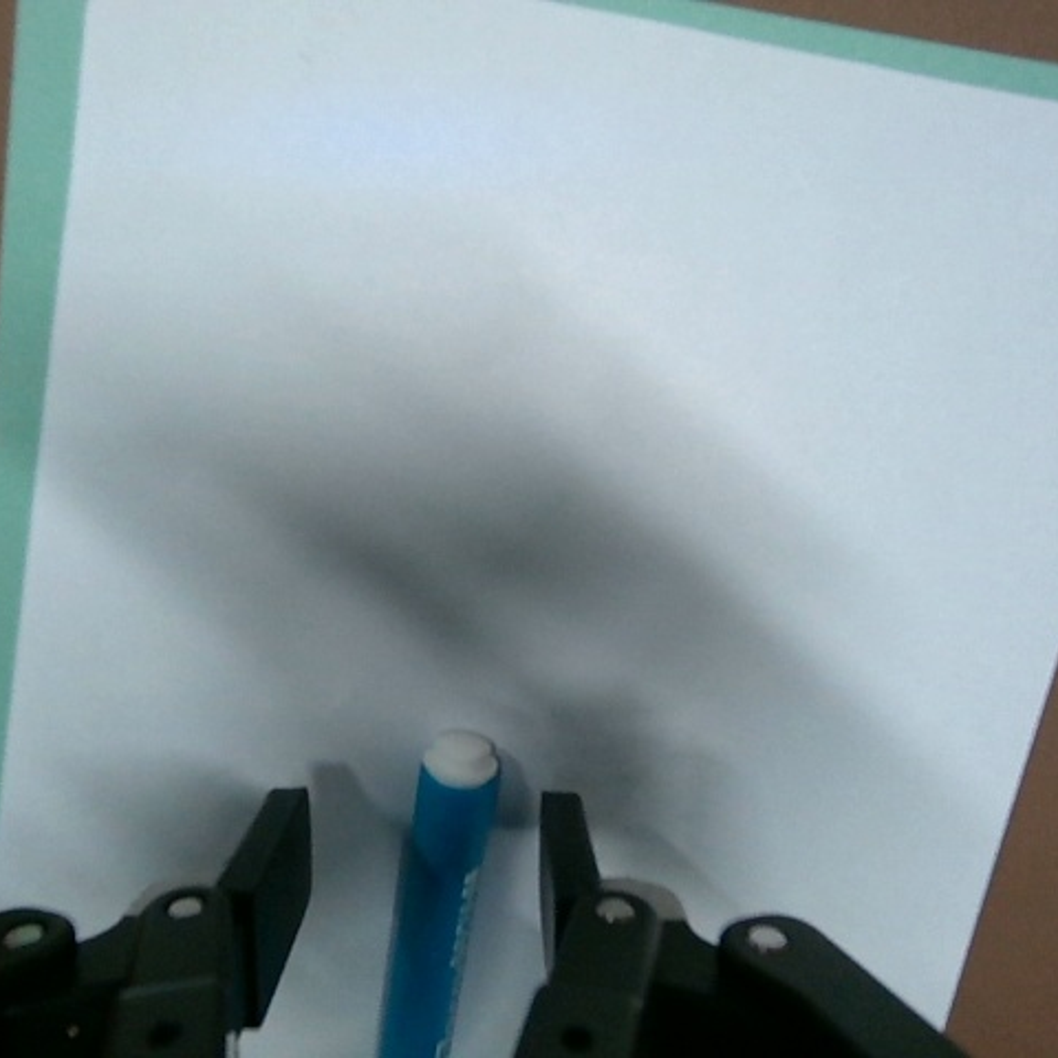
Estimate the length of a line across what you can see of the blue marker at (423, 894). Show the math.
Actual span ≈ 1.5 cm
Opposite edges: (398, 889), (469, 904)
Span in pixels = √((469 − 398)² + (904 − 889)²) = 73 px
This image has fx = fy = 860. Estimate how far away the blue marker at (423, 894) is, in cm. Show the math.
Distance from the camera = focal length × actual span ÷ span in pixels = 860 × 1.5 ÷ 73 = 17.7 cm
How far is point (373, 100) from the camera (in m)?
0.160
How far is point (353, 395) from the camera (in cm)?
16.8
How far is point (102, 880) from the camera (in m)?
0.186
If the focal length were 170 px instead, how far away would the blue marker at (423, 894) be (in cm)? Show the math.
Distance from the camera = focal length × actual span ÷ span in pixels = 170 × 1.5 ÷ 73 = 3.5 cm
